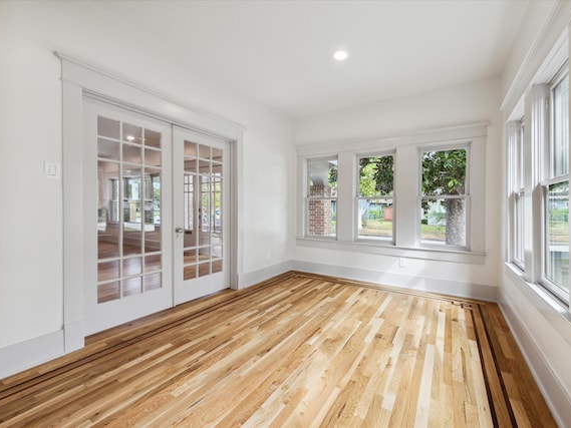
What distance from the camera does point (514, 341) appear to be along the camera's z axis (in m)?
2.28

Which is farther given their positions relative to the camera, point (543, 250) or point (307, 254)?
point (307, 254)

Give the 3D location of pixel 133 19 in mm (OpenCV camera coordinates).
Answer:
(-1391, -1799, 2482)

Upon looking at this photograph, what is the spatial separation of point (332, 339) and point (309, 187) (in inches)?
122

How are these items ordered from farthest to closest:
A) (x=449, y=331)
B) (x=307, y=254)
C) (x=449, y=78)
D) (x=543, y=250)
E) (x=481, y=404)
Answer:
(x=307, y=254) > (x=449, y=78) > (x=449, y=331) > (x=543, y=250) > (x=481, y=404)

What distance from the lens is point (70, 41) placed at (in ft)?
7.36

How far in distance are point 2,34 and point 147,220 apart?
1.73 metres

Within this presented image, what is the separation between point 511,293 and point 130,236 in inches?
157

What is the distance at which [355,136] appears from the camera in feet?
14.2

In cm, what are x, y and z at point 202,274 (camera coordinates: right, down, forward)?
(-110, 80, 355)

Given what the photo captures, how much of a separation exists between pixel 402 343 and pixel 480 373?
23.1 inches

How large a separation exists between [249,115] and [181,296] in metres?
2.74

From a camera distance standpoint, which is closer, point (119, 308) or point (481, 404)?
point (481, 404)

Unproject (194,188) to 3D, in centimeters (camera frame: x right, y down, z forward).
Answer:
(-116, -32, 341)

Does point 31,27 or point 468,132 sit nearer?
point 31,27

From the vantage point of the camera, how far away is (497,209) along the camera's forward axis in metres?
3.29

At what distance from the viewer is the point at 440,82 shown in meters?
3.48

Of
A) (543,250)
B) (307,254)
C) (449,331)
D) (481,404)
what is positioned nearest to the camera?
(481,404)

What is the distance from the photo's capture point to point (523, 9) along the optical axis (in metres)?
2.16

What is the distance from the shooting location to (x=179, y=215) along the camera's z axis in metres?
3.21

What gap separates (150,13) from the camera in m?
2.39

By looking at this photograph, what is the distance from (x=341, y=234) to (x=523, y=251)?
7.92ft

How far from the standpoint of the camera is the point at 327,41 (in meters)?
2.70
